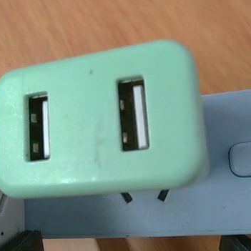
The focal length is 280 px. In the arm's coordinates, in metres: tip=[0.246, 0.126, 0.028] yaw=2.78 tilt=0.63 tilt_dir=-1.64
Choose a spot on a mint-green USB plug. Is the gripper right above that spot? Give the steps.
Mint-green USB plug: pixel (99, 115)
Going straight down, the gripper lands at: (141, 235)
Gap right in the image ≈ 0.005 m, after correcting for the viewing angle (in raw pixels, the point is left of the landing spot)
Gap up in the image ≈ 0.032 m
Image right, in the arm's axes = (cos(yaw), sin(yaw)) = (cos(2.78), sin(2.78)) = (-0.935, 0.354)
Image up, in the arm's axes = (-sin(yaw), cos(yaw)) = (-0.354, -0.935)
Move = gap right × image right + gap up × image up = 0.005 × (-0.935, 0.354) + 0.032 × (-0.354, -0.935) = (-0.016, -0.028) m
Goal = tip + move = (0.246, 0.126) + (-0.016, -0.028) = (0.230, 0.098) m
Length of the move = √((-0.016)² + (-0.028)²) = 0.032 m
Lined up (within 0.02 m)? 0.032 ≥ 0.02, so no
